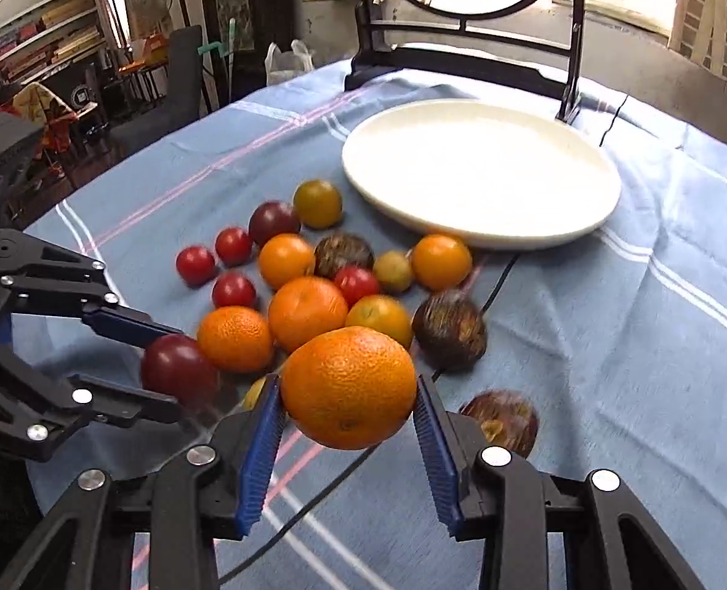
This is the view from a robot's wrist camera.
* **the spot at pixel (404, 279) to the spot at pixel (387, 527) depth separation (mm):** 88
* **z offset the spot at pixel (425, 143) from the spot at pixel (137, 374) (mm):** 168
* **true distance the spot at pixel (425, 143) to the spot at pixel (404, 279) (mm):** 210
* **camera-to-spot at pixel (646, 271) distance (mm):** 236
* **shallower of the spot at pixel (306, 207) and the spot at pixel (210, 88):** spot at pixel (306, 207)
